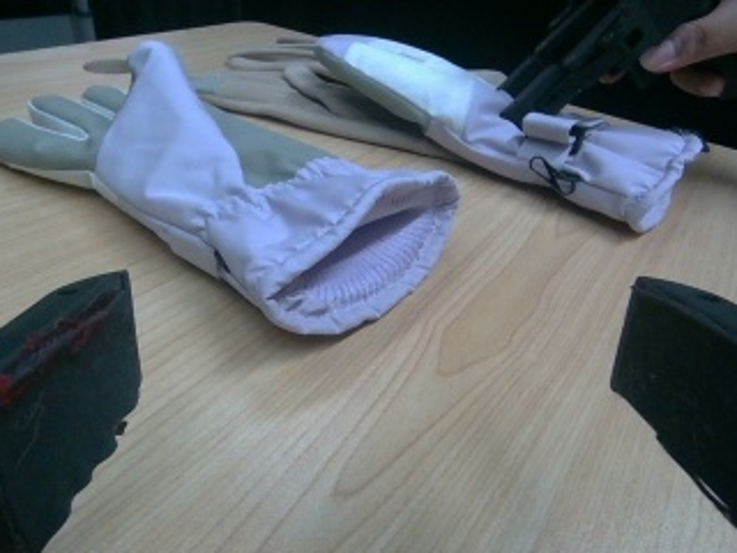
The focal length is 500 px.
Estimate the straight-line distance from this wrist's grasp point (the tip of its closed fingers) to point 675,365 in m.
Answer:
0.057

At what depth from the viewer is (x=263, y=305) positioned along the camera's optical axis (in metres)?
0.160

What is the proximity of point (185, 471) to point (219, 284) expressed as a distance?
0.276 ft

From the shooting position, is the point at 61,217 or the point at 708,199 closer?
the point at 61,217

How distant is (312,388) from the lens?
16.3cm

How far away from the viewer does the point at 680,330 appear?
0.082 meters

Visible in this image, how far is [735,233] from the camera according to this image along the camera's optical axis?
0.297 meters

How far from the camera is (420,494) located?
0.138 m

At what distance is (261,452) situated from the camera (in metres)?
0.141

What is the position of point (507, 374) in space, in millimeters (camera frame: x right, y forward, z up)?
(49, 181, -35)

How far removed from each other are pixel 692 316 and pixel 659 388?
14mm

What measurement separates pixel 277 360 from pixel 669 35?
0.272 metres

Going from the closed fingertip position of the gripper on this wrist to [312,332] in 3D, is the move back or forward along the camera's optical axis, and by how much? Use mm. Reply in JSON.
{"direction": "forward", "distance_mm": 59}

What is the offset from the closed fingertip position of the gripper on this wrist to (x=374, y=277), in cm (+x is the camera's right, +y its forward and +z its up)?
(0.1, 8.3, 0.6)

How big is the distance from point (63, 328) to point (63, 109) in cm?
25.7

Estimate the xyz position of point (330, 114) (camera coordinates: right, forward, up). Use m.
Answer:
(-0.027, 0.350, 0.115)

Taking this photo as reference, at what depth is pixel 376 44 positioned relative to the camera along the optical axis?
33.1 centimetres

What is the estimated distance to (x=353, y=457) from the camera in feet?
0.474

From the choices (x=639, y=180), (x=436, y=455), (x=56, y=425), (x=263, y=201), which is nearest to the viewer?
(x=56, y=425)

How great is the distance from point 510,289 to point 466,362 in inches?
2.18

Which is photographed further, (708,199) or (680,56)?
(708,199)

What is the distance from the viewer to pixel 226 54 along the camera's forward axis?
48.0cm

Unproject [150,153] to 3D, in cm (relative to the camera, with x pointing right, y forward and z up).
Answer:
(-9.2, 20.4, 5.2)

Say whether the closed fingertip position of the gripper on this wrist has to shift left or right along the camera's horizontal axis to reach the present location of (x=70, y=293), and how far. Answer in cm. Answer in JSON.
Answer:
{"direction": "left", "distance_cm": 4.8}

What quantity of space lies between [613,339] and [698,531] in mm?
77

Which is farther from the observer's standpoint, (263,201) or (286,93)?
(286,93)

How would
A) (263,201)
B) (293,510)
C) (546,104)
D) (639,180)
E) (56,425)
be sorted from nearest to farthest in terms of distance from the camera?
1. (56,425)
2. (293,510)
3. (263,201)
4. (639,180)
5. (546,104)
